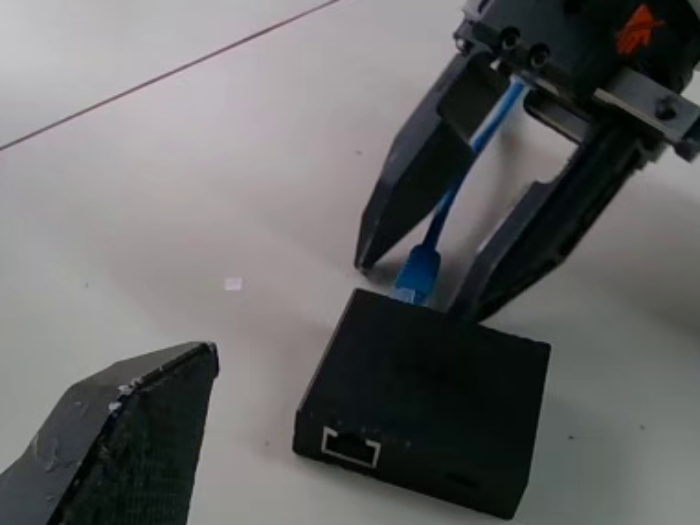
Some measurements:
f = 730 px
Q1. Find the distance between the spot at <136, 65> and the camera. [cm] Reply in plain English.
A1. The estimated depth of the spot at <136, 65> from the camera is 27.9 cm.

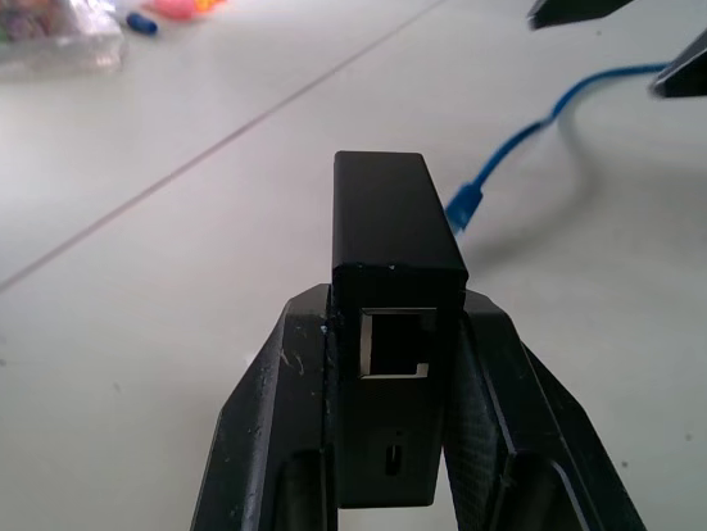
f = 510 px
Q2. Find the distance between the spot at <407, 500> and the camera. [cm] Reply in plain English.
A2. The estimated depth of the spot at <407, 500> from the camera is 8.8 cm.

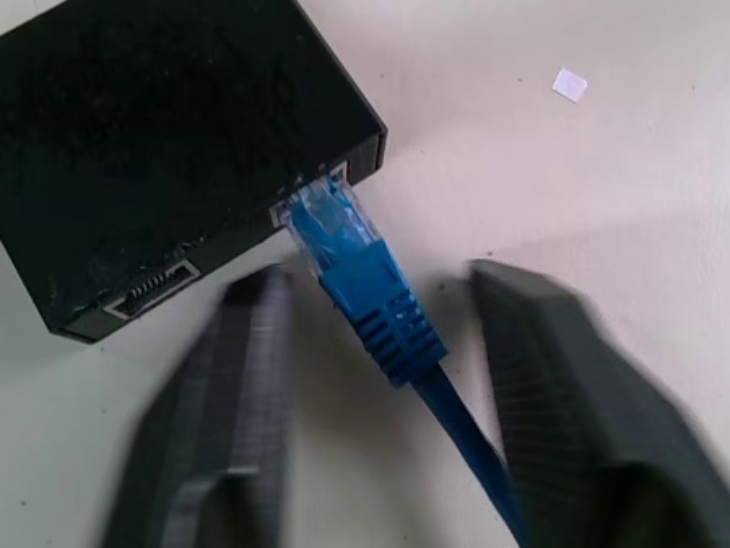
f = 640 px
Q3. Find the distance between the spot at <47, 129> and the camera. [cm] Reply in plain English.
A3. The estimated depth of the spot at <47, 129> from the camera is 8.9 cm.

